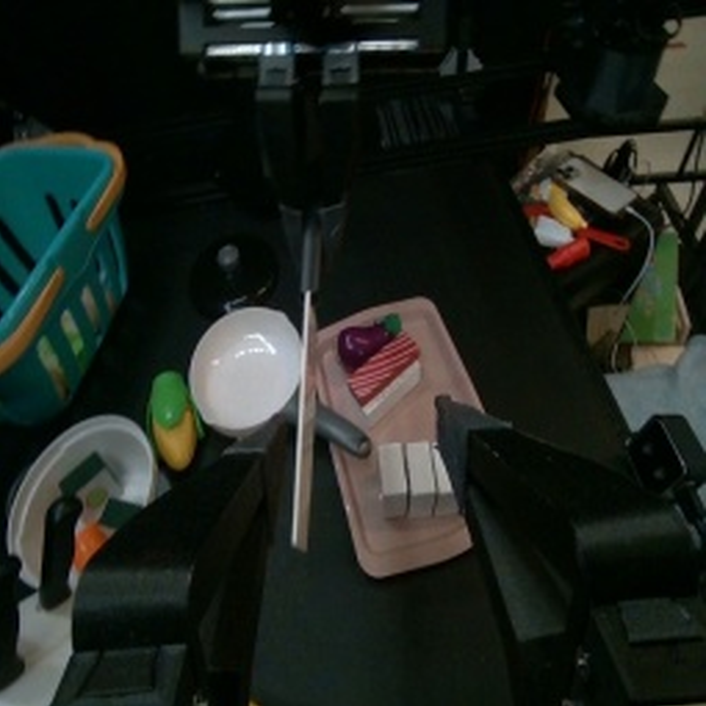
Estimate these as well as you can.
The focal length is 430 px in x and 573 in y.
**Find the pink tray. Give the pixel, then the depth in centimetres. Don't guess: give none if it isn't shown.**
<372, 527>, 37.6 cm

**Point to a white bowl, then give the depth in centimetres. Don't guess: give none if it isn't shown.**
<245, 375>, 45.9 cm

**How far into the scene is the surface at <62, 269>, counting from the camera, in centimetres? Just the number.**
39.8

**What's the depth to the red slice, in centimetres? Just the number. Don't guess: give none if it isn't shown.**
42.8

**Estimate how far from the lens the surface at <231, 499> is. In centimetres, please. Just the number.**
9.2

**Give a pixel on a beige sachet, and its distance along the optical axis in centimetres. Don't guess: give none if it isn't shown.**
none

